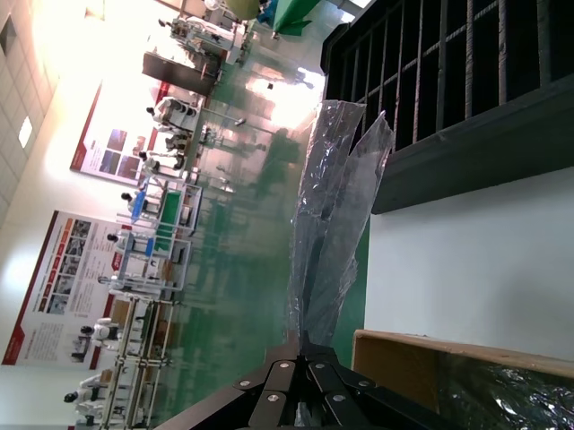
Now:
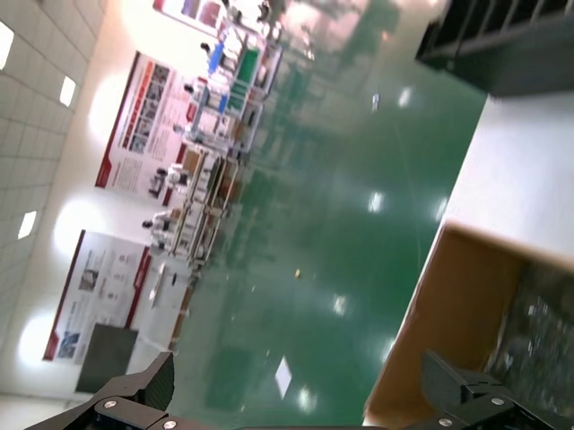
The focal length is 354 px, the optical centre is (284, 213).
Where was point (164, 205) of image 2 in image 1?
[92, 368]
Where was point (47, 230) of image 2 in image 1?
out of view
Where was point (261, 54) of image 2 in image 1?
[182, 195]
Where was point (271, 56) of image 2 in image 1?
[192, 196]
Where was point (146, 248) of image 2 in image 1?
[70, 427]
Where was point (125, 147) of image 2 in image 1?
[41, 310]
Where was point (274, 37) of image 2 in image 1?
[193, 179]
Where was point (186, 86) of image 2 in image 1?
[109, 236]
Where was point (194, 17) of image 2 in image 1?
[113, 172]
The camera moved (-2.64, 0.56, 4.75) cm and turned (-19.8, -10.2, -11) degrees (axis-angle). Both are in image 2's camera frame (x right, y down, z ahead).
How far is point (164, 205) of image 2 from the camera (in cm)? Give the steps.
In image 1: (92, 368)
Lens distortion: small
With the camera's turn undone = (92, 368) rotated by (19.8, 10.2, 11) degrees = (165, 203)
Parallax in y = 203 - 205 = -2 px, too small to triangulate
Depth ≈ 682.7 cm
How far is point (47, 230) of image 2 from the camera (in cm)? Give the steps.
In image 1: out of view, so can't triangulate
Depth ≈ 645.3 cm
